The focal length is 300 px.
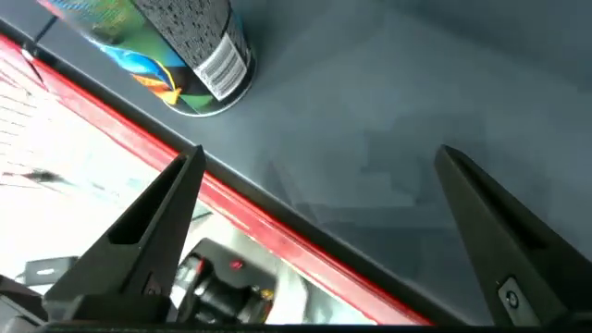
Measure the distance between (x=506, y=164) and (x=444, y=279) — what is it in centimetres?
6.8

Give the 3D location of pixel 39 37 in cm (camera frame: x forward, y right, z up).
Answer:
(22.7, -19.7, 10.1)

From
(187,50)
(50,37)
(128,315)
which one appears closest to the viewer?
(128,315)

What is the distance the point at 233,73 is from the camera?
166mm

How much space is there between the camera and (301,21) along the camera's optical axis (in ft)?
0.61

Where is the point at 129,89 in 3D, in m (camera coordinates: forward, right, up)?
(0.202, -0.113, 0.054)

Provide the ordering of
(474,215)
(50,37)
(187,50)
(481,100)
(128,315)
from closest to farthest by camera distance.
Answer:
1. (128,315)
2. (474,215)
3. (187,50)
4. (481,100)
5. (50,37)

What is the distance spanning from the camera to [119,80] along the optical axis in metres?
0.20

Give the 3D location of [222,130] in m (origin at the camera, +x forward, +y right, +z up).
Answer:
(0.181, -0.044, 0.023)

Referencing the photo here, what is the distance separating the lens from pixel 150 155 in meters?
0.20

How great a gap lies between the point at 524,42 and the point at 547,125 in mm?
50

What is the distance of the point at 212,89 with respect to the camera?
163 mm

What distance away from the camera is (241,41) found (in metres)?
0.16

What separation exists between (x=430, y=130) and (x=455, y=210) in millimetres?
68

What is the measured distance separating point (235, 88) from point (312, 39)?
0.183 ft

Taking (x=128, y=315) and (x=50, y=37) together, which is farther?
(x=50, y=37)

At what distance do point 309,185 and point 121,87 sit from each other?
0.483 feet

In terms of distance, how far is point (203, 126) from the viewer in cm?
18.4

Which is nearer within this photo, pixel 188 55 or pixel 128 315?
pixel 128 315

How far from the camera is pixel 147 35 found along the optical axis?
118 mm

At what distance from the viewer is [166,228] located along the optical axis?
0.282 ft

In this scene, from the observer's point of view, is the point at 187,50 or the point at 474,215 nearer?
the point at 474,215

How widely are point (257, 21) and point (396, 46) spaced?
8.7cm
